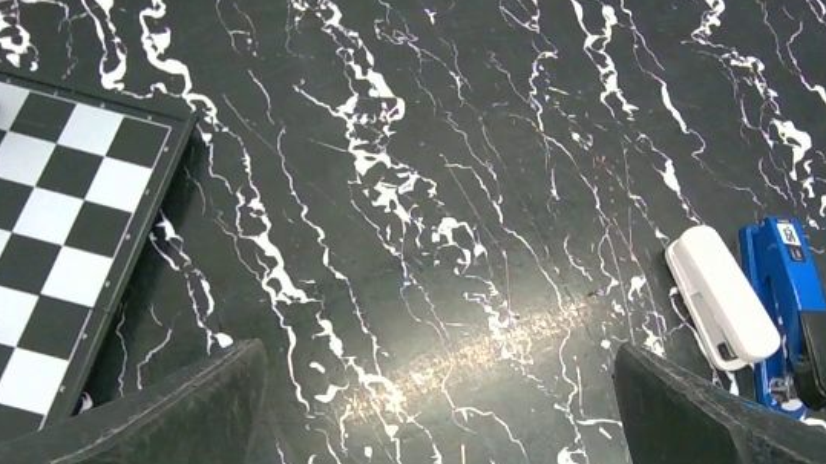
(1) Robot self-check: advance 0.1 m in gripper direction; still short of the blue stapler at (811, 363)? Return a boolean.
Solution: True
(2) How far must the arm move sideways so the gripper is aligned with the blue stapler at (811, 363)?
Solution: Right by 0.246 m
